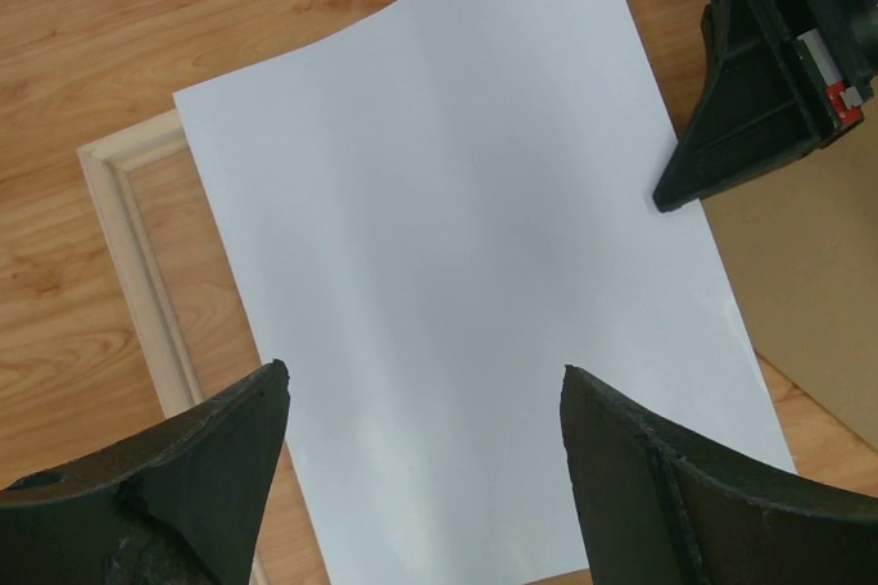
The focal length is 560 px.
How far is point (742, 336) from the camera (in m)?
0.33
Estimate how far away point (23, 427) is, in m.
0.39
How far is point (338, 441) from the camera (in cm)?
38.0
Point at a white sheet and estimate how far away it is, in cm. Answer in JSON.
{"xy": [430, 157], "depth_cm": 37.4}
